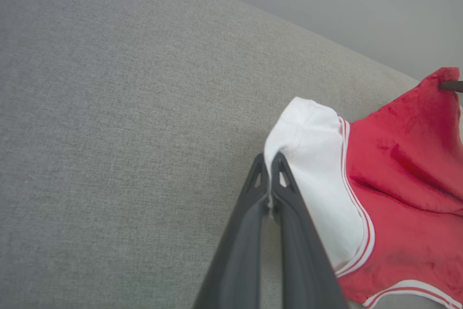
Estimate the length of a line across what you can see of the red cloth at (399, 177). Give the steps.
Real size ≈ 24.3 cm
Opposite edges: (375, 112), (441, 290)
Apparent size = sqrt((441 - 375)^2 + (290 - 112)^2) = 190 px
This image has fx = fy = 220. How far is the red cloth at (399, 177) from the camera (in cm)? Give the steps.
Distance = focal length * real size / apparent size = 220 * 24.3 / 190 = 28.1 cm
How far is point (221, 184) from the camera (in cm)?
19.9
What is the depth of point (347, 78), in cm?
36.2
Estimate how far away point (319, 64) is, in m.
0.35
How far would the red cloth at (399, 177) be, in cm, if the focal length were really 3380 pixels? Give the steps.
Distance = focal length * real size / apparent size = 3380 * 24.3 / 190 = 432.3 cm
